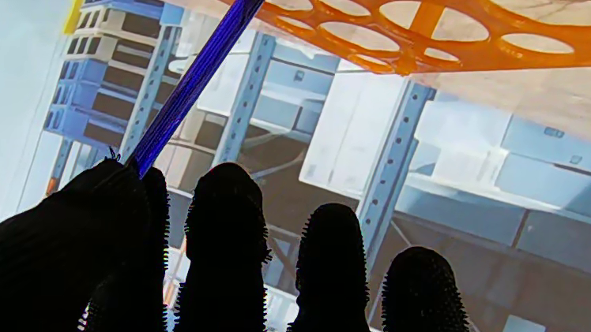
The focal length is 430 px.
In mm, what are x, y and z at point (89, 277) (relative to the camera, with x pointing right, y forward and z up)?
(-33, 63, -18)

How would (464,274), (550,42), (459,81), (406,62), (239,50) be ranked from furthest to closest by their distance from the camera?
(239,50) → (464,274) → (459,81) → (406,62) → (550,42)

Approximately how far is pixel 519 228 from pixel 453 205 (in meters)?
0.053

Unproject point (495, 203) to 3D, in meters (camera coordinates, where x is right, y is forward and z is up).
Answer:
(0.164, 0.403, -0.034)

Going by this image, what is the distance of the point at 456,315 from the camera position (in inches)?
4.73

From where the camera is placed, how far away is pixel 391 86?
0.420 metres

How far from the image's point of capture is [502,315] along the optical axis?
39.1 centimetres

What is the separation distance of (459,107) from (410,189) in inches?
3.17

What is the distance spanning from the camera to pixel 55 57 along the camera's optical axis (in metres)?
0.449

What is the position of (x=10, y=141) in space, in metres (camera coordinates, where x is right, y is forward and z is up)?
(-0.320, 0.441, 0.030)

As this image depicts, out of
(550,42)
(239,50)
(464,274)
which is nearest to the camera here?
(550,42)

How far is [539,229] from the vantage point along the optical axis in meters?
0.399

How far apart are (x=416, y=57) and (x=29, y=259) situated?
14.8 cm

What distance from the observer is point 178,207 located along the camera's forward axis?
41.5cm

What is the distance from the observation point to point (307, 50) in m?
0.427

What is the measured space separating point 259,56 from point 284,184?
12.6 centimetres

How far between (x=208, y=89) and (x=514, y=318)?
33.9 cm

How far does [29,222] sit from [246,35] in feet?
1.295

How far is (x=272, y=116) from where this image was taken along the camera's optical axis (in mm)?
425

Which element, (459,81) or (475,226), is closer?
(459,81)

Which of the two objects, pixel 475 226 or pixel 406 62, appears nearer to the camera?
pixel 406 62

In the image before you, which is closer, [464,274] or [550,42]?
[550,42]

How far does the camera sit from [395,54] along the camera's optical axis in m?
0.172
